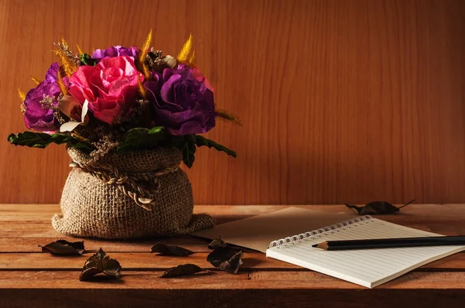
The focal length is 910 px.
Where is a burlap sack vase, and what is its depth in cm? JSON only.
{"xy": [123, 193], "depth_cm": 68.6}
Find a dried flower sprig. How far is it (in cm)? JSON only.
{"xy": [145, 56], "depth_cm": 70.2}
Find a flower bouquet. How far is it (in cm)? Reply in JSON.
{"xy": [124, 138], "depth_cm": 67.6}
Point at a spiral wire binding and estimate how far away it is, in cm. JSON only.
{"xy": [321, 231], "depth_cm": 69.5}
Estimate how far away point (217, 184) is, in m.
0.862
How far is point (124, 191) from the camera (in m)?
0.683
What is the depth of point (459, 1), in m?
0.858
